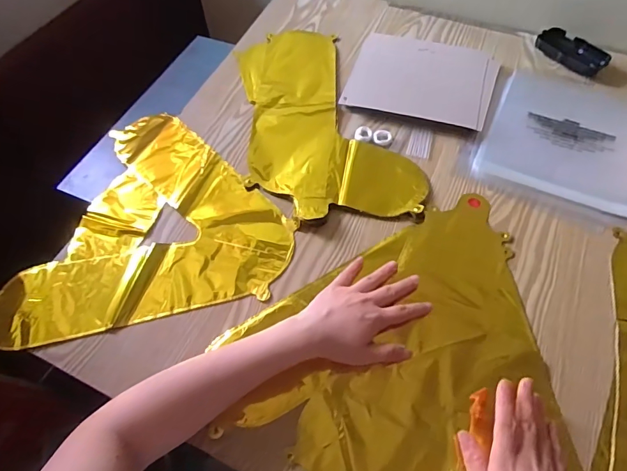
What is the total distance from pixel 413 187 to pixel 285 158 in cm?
18.3

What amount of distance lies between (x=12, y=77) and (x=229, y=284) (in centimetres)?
65.9

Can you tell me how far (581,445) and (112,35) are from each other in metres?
1.18

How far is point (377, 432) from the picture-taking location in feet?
1.39

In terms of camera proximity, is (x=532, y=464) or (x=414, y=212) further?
(x=414, y=212)

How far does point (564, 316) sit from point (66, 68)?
3.376 ft

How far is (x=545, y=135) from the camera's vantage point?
62.2cm

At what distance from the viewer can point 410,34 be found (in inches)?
30.23

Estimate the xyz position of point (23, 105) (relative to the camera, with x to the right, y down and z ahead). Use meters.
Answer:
(-0.578, -0.259, 0.821)

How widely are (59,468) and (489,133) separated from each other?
0.64m

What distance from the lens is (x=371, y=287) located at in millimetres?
497

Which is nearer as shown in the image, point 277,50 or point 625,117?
point 625,117

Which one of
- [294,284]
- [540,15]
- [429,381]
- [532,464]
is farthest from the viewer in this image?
[540,15]

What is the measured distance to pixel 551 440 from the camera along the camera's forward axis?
1.348ft

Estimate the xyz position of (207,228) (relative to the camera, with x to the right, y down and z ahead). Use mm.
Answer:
(-141, -9, 557)

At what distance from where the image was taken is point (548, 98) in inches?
25.84

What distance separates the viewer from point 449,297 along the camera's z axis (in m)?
0.51

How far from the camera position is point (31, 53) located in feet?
2.73

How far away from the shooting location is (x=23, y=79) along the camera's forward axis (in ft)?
2.66

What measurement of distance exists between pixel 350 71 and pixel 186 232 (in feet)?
1.29

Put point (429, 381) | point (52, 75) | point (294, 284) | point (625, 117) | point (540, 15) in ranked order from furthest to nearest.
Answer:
point (52, 75) → point (540, 15) → point (625, 117) → point (294, 284) → point (429, 381)

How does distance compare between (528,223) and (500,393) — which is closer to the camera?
(500,393)

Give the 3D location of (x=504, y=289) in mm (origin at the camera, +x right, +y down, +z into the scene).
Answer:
(223, 63, 508)
